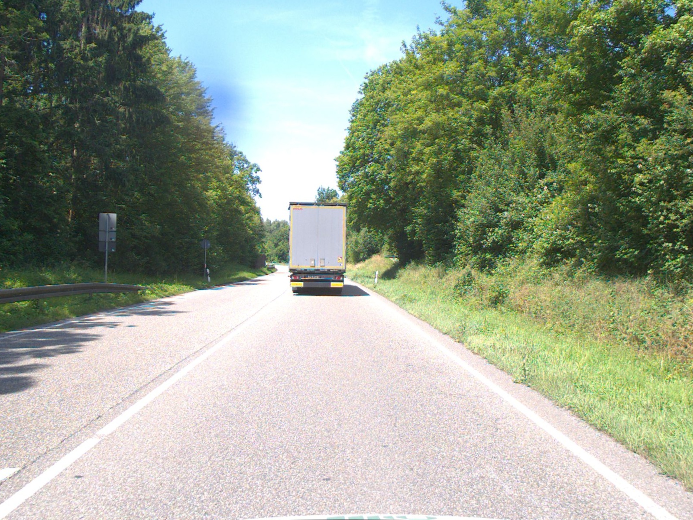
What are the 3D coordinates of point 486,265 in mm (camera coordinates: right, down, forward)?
(6294, 229, 31549)

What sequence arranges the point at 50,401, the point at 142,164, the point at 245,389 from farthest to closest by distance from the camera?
the point at 142,164 → the point at 245,389 → the point at 50,401

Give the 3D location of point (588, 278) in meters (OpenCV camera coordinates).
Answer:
(6.66, 0.49, 19.24)

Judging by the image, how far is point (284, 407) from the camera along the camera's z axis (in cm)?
737

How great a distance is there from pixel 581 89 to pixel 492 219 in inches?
449

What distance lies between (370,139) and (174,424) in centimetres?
5033

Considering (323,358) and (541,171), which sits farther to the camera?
(541,171)

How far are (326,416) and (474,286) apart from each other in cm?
2288

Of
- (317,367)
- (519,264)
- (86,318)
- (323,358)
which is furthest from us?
(519,264)

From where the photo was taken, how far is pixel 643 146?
1625cm

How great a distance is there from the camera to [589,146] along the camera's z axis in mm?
17180

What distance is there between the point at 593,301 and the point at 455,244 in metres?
20.3

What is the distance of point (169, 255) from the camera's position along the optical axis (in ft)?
159

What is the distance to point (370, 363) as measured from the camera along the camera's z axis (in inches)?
426

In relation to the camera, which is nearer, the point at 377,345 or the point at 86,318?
the point at 377,345

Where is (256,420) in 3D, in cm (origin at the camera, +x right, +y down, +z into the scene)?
(-87, 148, 678)

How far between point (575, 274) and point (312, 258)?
43.7 feet

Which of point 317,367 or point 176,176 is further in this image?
point 176,176

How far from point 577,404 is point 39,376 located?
6719 mm

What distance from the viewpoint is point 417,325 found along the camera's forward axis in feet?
57.5

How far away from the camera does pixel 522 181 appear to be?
27722mm

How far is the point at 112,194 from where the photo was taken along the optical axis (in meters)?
36.0

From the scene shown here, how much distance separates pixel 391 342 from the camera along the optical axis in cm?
1367
